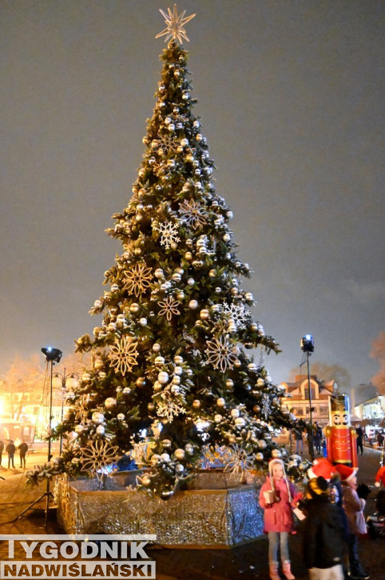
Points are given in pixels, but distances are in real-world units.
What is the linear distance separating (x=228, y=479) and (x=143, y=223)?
6.24m

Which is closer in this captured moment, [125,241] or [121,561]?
[121,561]

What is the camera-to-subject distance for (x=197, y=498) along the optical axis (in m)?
8.68

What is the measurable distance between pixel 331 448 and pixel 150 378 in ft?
35.2

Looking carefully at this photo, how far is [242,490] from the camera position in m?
9.02

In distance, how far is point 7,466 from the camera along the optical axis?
92.0 ft

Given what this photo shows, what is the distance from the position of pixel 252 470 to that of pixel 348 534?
2.92 metres

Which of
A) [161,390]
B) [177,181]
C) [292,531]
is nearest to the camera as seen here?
[292,531]

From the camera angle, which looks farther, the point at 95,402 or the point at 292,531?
the point at 95,402

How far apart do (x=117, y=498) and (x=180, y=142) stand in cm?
753

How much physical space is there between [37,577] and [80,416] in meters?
3.35

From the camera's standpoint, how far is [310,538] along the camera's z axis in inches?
215

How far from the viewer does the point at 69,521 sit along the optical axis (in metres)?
9.45

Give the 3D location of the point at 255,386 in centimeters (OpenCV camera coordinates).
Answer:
(126, 194, 1016)

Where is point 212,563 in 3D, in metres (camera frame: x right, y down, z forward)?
(0.31, 4.17, 7.76)

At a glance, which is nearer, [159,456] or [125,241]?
[159,456]

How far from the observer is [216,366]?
33.0 feet

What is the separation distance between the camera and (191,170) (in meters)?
11.4

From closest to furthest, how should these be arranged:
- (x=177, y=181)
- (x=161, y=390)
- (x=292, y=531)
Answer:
1. (x=292, y=531)
2. (x=161, y=390)
3. (x=177, y=181)

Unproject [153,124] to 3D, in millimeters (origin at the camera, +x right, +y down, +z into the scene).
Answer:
(-936, -3995, 12174)

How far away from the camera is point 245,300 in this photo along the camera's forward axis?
10837mm

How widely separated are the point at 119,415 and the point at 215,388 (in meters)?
1.92

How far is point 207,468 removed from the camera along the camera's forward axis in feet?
39.9
